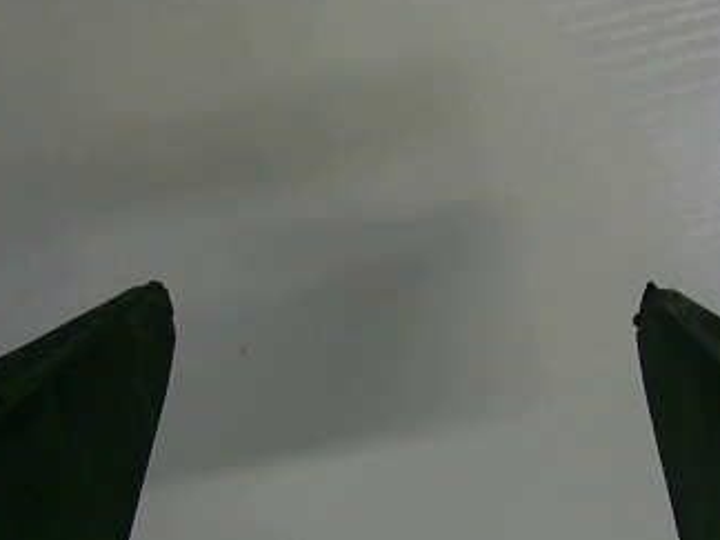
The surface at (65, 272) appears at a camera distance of 0.21 m.
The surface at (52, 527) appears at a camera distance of 0.11 m.
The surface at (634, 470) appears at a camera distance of 0.23 m.
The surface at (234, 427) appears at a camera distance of 0.23 m.
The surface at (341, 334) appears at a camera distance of 0.22 m.
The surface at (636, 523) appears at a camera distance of 0.24 m.
